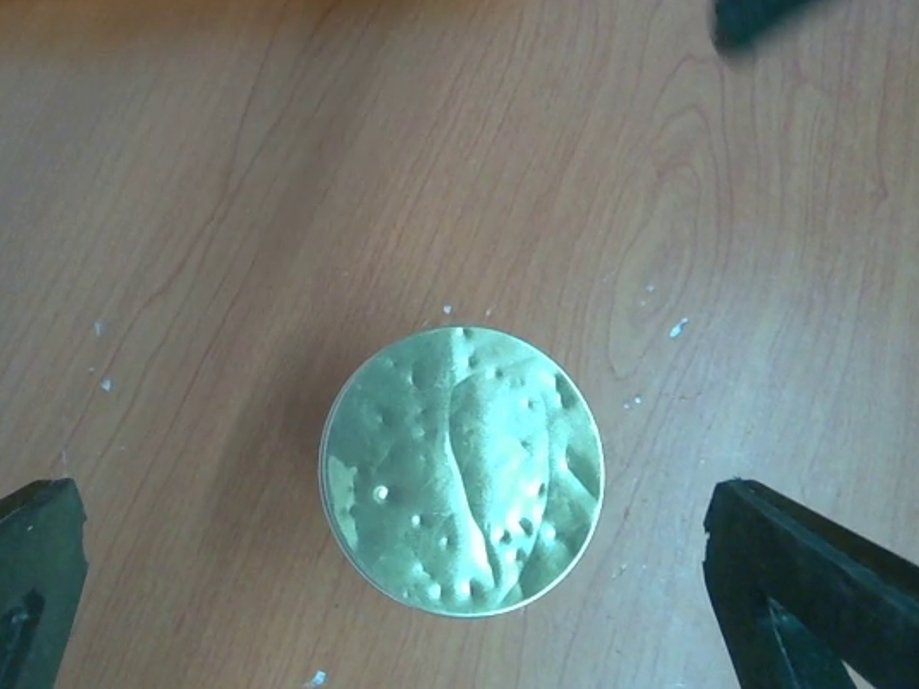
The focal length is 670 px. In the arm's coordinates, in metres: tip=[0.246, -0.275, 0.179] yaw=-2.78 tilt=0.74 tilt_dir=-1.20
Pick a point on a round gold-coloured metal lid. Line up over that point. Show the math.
Round gold-coloured metal lid: at (462, 467)
Spot straight below the gripper: (397, 509)
Offset right in the image ≈ 0.019 m
Offset up in the image ≈ 0.012 m
Image right, in the arm's axes = (cos(yaw), sin(yaw)) = (cos(-2.78), sin(-2.78)) = (-0.935, -0.354)
Image up, in the arm's axes = (-sin(yaw), cos(yaw)) = (0.354, -0.935)
Move = offset right × image right + offset up × image up = 0.019 × (-0.935, -0.354) + 0.012 × (0.354, -0.935) = (-0.014, -0.018) m
Target = tip + move = (0.246, -0.275) + (-0.014, -0.018) = (0.232, -0.293) m
Distance to move = √((-0.014)² + (-0.018)²) = 0.023 m
Lined up to begin with (within 0.02 m)? 0.023 ≥ 0.02, so no
